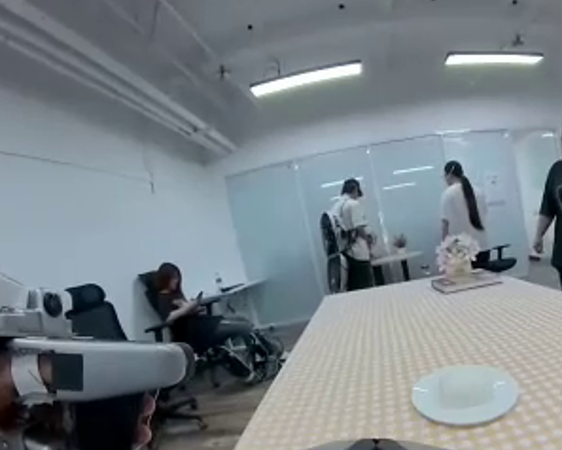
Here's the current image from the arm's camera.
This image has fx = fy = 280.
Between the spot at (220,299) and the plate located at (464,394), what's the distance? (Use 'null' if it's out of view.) roughly 3.01 meters
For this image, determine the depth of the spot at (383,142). roughly 3.95 meters
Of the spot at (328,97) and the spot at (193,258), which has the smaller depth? the spot at (193,258)
